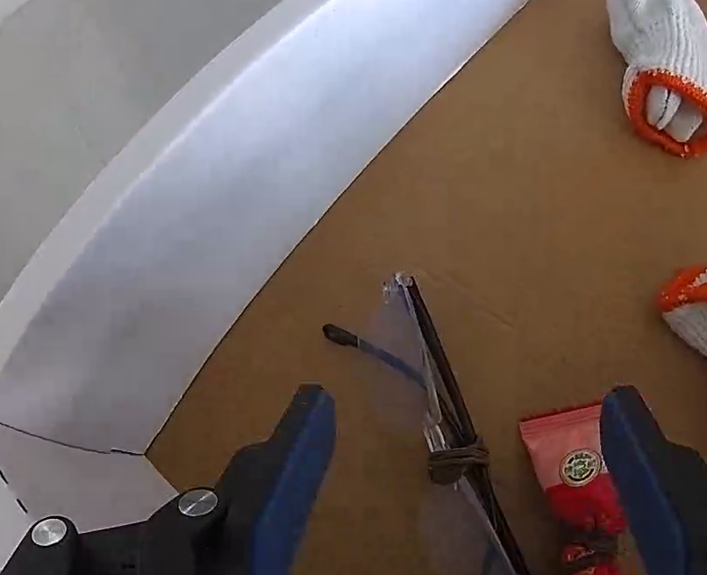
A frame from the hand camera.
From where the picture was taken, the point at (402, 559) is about 6.3 in away.
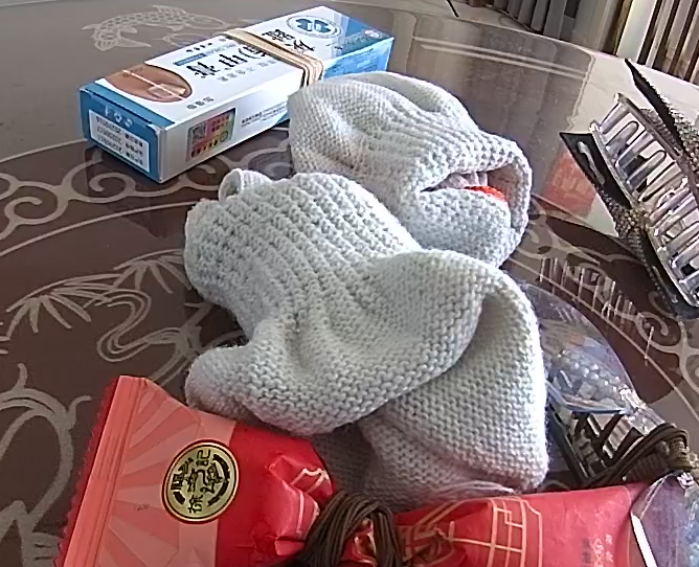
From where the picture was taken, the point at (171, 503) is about 3.9 in away.
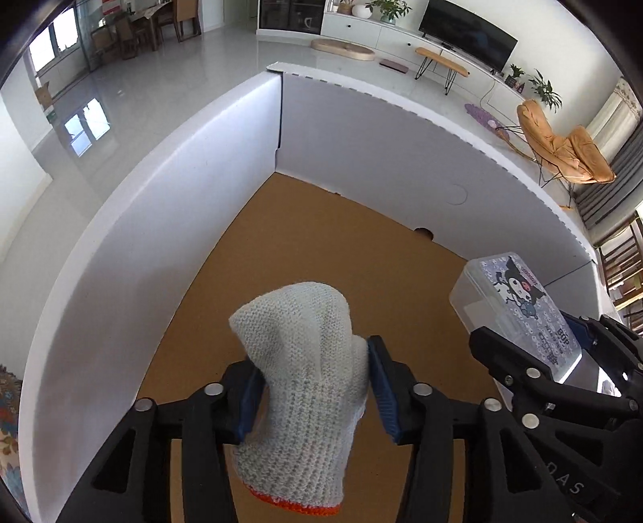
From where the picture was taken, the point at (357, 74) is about 56.2 in away.
